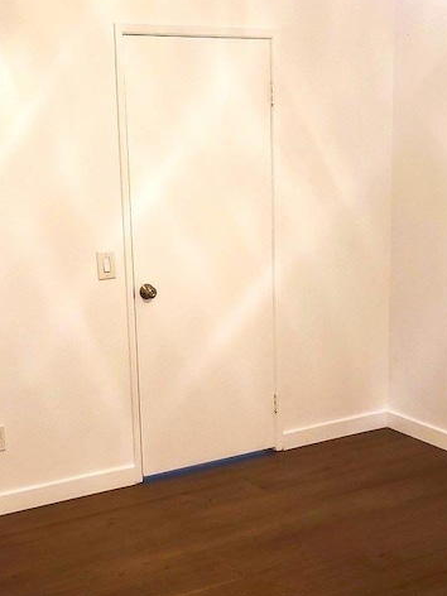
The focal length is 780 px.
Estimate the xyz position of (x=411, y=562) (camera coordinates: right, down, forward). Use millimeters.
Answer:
(669, 950, 2835)

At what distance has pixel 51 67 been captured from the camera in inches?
124

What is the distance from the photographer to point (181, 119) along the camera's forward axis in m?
3.47

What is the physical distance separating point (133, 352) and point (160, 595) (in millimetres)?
1162

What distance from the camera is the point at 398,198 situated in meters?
4.09

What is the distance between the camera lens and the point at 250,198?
3.70 metres

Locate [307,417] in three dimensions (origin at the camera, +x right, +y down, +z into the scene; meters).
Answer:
(0.43, 0.62, 4.04)

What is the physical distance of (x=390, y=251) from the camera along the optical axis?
4.17 meters

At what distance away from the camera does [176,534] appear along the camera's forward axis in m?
3.06

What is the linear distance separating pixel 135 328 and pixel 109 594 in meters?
1.21

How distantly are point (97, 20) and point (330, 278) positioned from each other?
66.0 inches

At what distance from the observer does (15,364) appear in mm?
3216

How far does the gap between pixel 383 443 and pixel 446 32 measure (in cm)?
201

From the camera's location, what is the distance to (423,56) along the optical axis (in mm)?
3859

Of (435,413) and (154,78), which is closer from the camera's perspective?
(154,78)

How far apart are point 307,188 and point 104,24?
1.25 m

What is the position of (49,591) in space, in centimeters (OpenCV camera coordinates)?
(-60, 102, 265)

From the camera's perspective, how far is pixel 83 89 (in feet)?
10.6

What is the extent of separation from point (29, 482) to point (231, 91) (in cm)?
197

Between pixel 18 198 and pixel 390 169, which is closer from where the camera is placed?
pixel 18 198

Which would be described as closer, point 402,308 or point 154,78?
point 154,78
